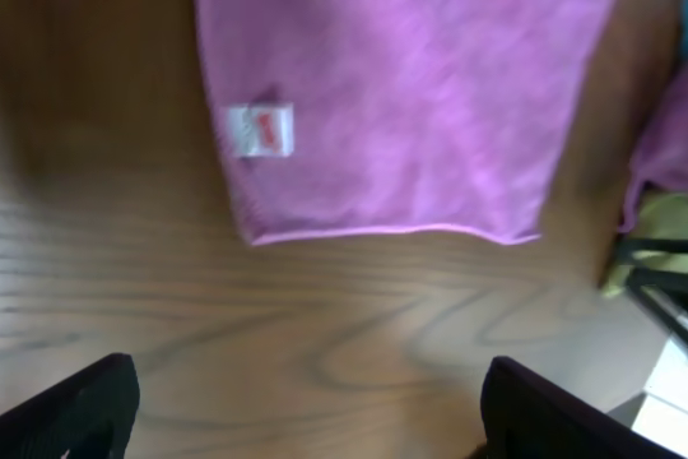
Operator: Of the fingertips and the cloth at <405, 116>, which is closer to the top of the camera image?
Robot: The cloth at <405, 116>.
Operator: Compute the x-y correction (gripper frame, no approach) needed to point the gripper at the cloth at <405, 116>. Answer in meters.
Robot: Right: 0.054 m / up: 0.029 m.
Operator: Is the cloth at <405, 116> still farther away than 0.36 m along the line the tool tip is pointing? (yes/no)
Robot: No.
